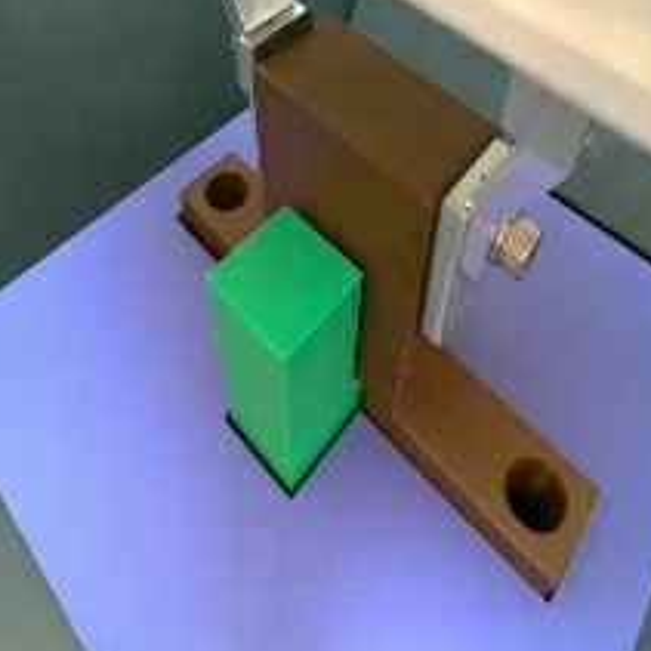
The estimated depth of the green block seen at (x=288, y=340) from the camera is 0.118 m.
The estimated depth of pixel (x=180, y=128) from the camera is 0.308 m.
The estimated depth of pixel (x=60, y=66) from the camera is 0.252 m.
